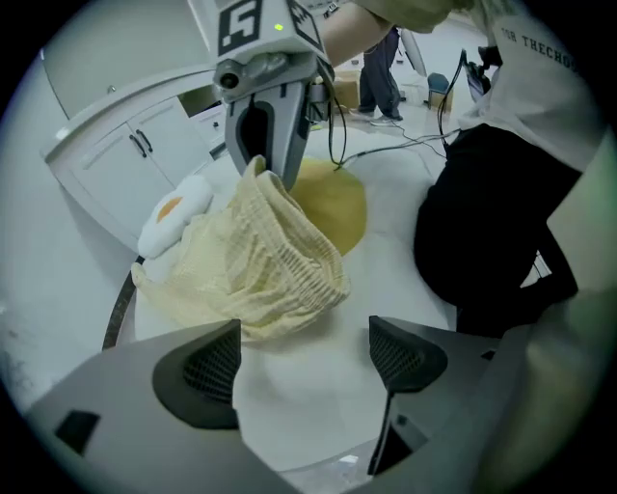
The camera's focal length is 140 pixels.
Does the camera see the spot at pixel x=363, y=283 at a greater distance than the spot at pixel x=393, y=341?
yes
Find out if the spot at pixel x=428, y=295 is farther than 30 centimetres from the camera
no
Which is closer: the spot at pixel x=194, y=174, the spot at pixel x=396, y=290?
the spot at pixel x=396, y=290
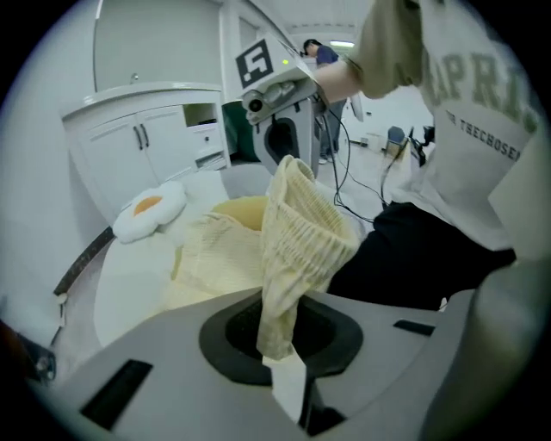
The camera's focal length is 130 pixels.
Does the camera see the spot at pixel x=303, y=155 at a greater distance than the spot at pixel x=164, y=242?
no
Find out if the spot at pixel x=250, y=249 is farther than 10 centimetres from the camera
yes
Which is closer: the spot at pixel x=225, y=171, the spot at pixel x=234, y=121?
the spot at pixel x=225, y=171
